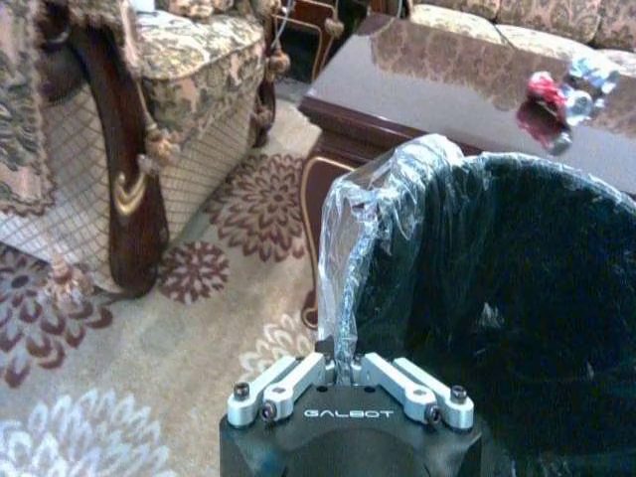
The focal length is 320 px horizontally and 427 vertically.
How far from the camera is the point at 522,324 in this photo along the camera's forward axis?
245 mm

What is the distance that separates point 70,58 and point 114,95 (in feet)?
0.326

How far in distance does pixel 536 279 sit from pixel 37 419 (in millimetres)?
943

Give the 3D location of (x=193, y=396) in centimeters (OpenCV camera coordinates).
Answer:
(-31.1, 28.3, 78.1)

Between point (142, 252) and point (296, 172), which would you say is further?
point (296, 172)

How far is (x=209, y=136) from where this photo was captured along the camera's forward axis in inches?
42.90

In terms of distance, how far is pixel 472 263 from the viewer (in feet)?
0.770

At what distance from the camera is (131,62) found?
0.681 meters

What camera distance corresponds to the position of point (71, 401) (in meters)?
0.730

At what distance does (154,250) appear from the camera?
916mm

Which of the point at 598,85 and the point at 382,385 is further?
the point at 598,85

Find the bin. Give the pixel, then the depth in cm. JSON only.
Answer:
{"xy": [497, 298], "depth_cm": 24.7}

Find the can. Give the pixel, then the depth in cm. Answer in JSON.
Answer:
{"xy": [546, 88], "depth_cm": 72.4}

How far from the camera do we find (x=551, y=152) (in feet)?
1.959

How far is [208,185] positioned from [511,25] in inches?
73.15

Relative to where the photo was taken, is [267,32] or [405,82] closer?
[405,82]

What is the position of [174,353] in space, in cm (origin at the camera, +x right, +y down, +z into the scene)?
(-38.6, 22.2, 84.5)

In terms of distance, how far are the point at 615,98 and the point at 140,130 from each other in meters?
1.240

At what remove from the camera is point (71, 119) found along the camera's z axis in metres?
0.672
